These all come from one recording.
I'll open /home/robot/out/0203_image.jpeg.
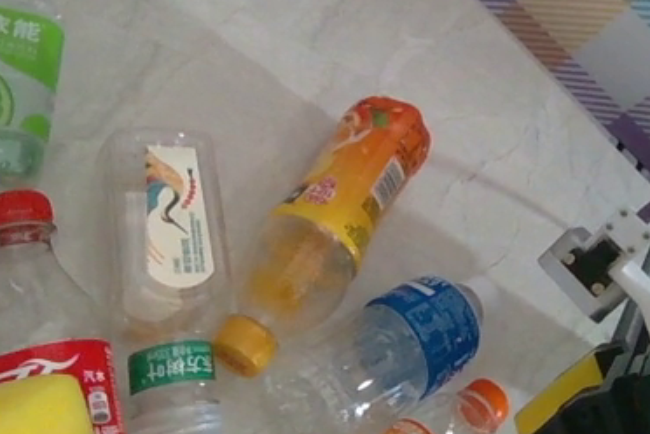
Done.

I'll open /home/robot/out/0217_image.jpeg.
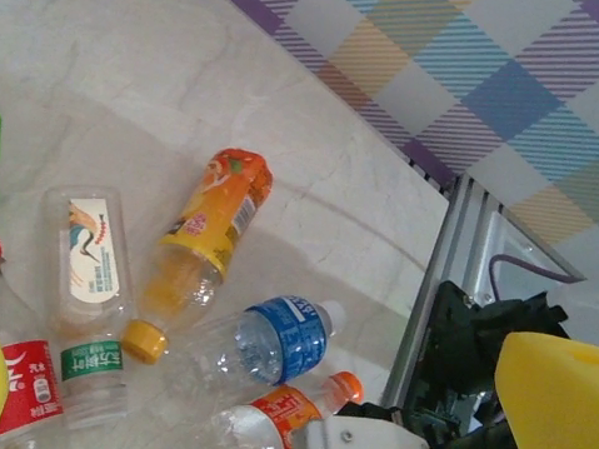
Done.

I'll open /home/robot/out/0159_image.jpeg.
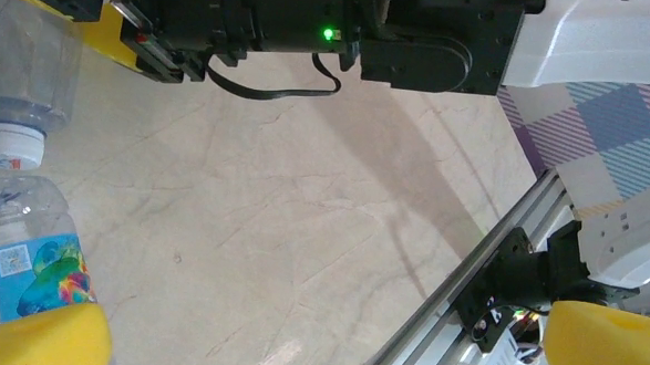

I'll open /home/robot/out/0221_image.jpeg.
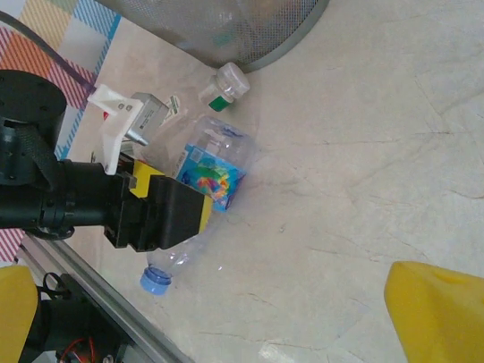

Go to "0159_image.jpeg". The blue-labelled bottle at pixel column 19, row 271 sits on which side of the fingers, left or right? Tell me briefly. Pretty sure it's left.
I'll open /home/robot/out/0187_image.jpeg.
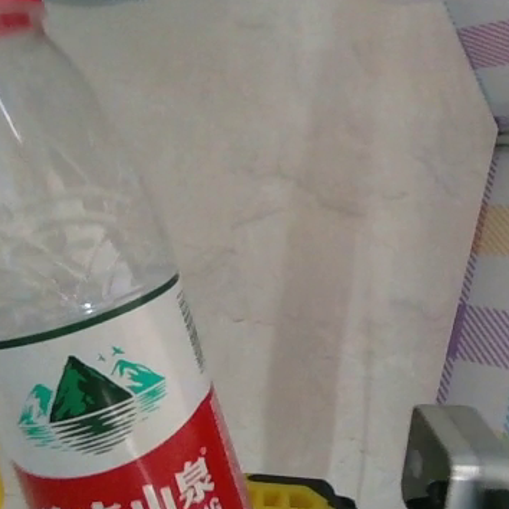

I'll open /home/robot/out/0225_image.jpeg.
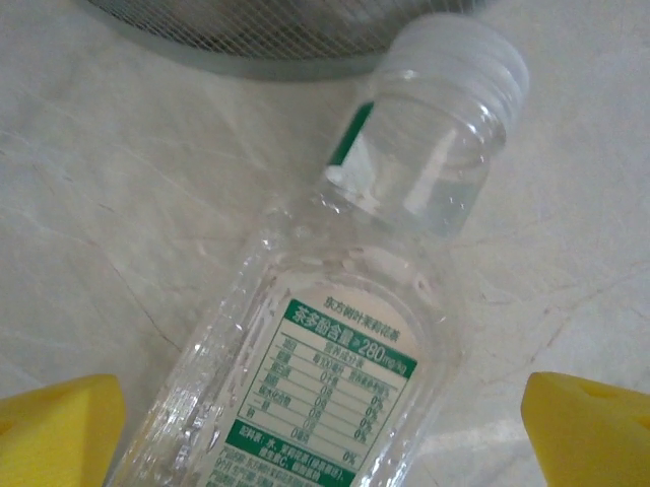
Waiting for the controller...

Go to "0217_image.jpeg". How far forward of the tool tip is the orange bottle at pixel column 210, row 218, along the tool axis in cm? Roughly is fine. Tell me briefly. 28 centimeters more.
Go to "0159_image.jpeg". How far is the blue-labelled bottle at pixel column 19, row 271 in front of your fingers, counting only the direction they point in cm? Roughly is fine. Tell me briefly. The blue-labelled bottle at pixel column 19, row 271: 9 centimeters.
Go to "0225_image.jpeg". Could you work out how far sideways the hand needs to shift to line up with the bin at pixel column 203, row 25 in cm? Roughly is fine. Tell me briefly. Looks like 3 centimeters left.
